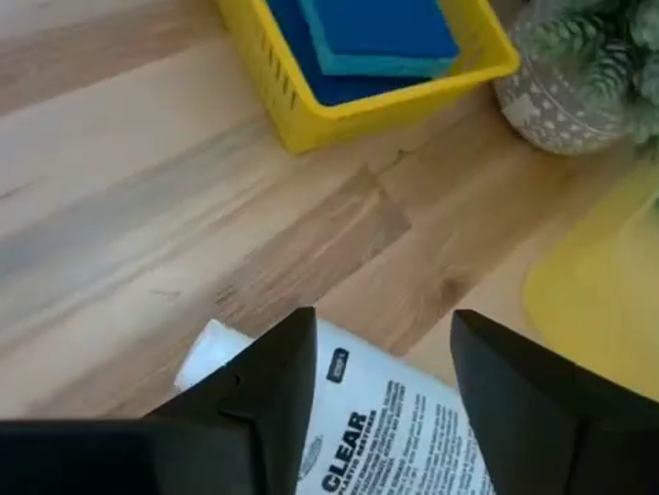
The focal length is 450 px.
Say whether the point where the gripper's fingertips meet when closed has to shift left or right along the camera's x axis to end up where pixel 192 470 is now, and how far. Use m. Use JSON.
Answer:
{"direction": "left", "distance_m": 0.027}

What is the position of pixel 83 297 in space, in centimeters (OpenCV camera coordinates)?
(-9.3, 1.9, 17.2)

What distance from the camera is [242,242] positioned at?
19.8 centimetres

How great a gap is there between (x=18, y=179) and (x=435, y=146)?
0.198 meters

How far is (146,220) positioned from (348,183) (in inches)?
3.74

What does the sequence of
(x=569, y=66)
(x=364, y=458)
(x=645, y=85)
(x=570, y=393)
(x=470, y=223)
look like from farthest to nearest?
(x=470, y=223) → (x=569, y=66) → (x=645, y=85) → (x=364, y=458) → (x=570, y=393)

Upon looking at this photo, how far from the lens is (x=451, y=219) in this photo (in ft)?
0.782

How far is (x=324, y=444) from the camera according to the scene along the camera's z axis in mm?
150

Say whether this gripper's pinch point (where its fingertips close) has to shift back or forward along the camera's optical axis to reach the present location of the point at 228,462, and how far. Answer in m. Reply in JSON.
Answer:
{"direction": "back", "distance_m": 0.060}

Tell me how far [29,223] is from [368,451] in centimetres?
15.2

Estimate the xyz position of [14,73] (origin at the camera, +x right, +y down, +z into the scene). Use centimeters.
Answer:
(-12.9, -7.2, 18.8)

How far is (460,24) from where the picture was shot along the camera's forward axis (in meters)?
0.217

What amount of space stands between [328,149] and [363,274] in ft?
0.217

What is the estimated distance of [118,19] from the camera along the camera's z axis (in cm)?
20.9

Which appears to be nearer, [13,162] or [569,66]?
[13,162]

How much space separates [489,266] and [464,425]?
0.097 metres

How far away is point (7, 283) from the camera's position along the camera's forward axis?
0.544ft

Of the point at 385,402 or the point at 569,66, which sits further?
the point at 569,66

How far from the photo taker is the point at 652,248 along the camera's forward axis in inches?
11.19

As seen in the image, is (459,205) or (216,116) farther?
(459,205)

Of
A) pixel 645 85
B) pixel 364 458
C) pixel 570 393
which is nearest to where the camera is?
pixel 570 393

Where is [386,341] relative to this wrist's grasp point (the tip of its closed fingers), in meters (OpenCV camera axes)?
(0.012, 0.024, 0.097)

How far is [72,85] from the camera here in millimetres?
194

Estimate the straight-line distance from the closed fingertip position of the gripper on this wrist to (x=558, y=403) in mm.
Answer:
51

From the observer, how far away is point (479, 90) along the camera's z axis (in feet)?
0.903

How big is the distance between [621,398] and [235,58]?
218 mm

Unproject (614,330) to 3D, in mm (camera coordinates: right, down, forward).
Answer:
(168, 49, 253)
